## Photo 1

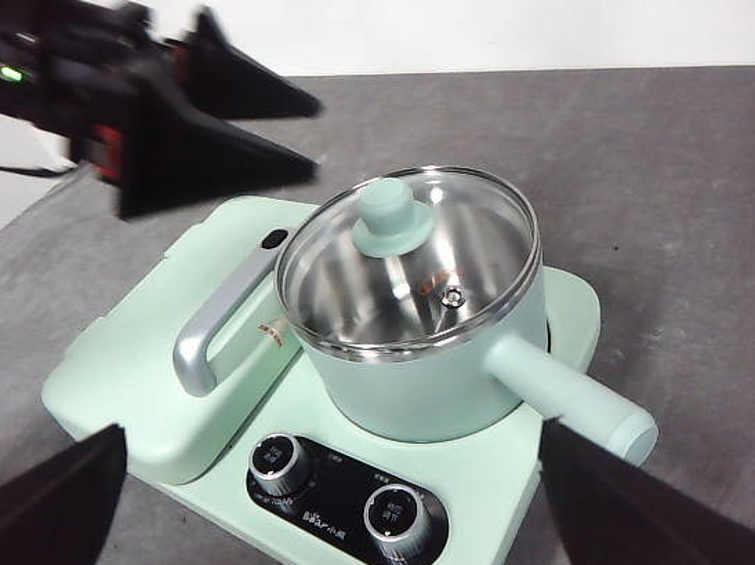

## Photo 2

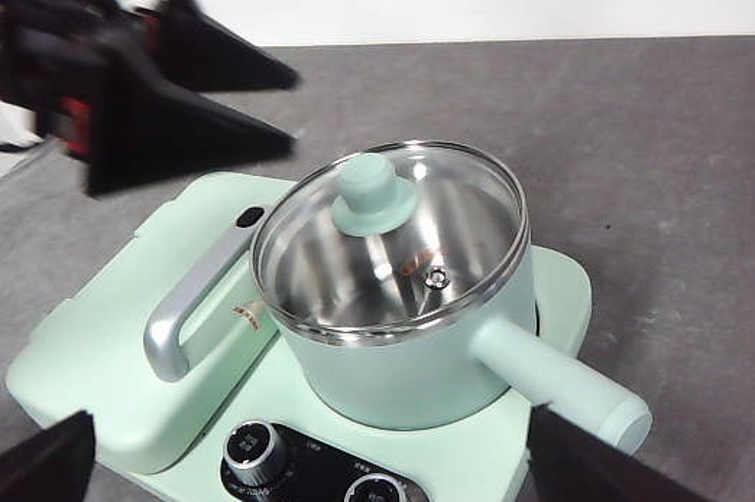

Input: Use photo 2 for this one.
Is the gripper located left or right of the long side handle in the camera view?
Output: left
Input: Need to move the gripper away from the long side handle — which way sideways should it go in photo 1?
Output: left
